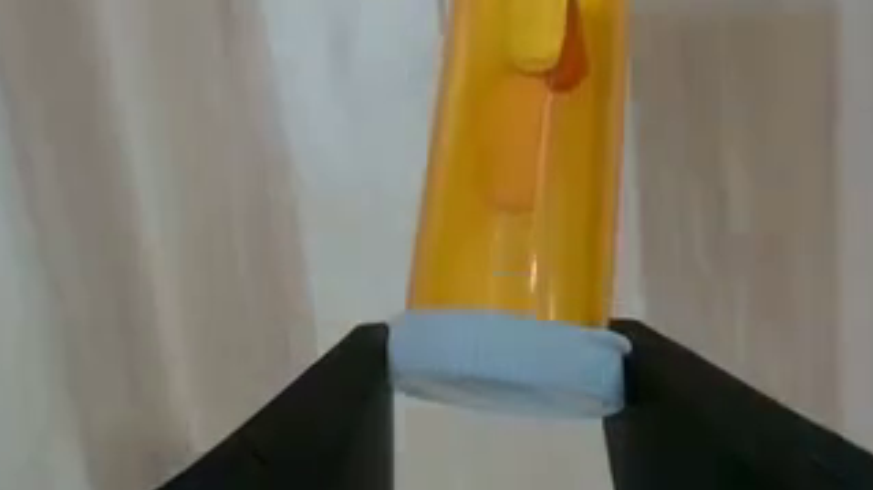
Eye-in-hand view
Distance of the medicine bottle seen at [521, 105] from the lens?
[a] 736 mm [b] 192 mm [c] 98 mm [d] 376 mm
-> c
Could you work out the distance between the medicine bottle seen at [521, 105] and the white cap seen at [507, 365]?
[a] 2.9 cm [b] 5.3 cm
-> a
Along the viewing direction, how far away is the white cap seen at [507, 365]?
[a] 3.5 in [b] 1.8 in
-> a
